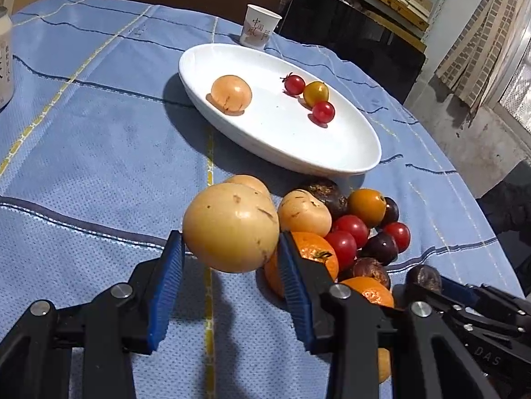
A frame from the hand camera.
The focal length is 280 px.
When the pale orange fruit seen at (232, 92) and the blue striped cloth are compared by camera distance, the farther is the pale orange fruit.
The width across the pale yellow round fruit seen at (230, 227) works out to 3.9 cm.
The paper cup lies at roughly 48.7 cm from the camera.
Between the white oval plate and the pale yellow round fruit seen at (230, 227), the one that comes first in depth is the pale yellow round fruit.
